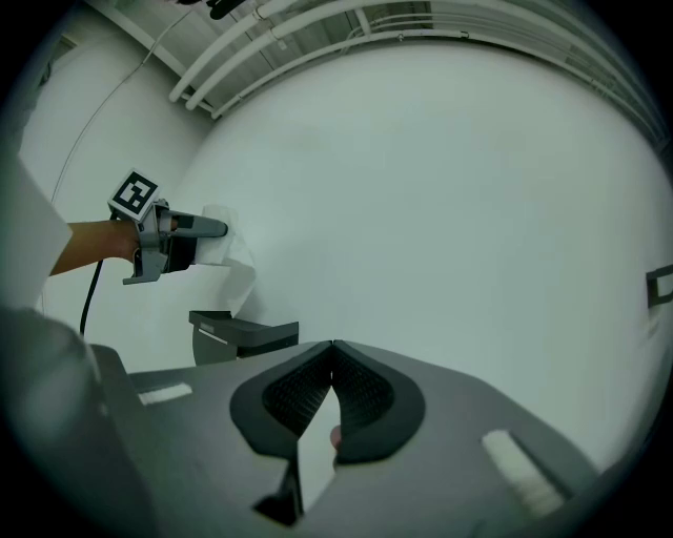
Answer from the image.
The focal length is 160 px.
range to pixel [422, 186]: 24 cm
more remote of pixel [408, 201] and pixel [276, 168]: pixel [276, 168]
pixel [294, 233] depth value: 30 cm
